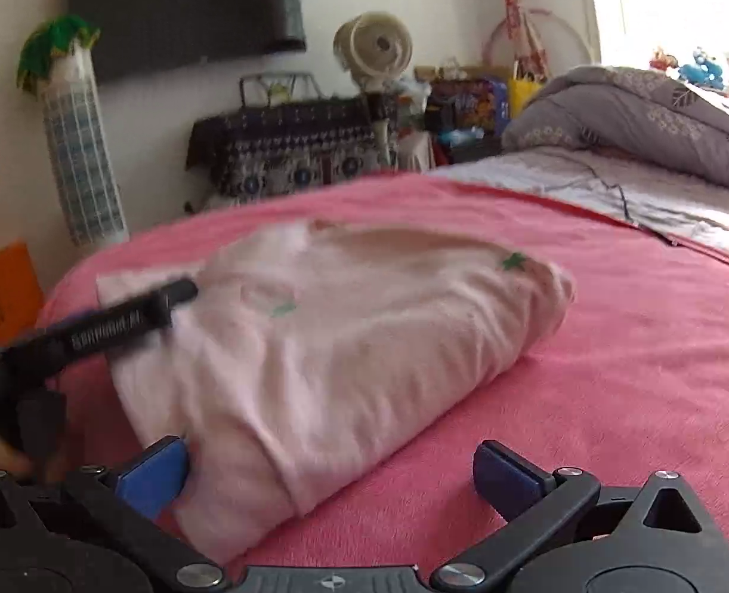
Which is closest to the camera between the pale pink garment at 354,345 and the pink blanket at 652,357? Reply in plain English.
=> Of the pale pink garment at 354,345 and the pink blanket at 652,357, the one in front from the camera's view is the pale pink garment.
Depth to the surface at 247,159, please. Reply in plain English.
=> The picture puts the surface at 247,159 at a depth of 1.36 m.
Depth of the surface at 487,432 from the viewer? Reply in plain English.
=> The estimated depth of the surface at 487,432 from the camera is 0.18 m.
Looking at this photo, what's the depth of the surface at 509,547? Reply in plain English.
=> The depth of the surface at 509,547 is 0.06 m.
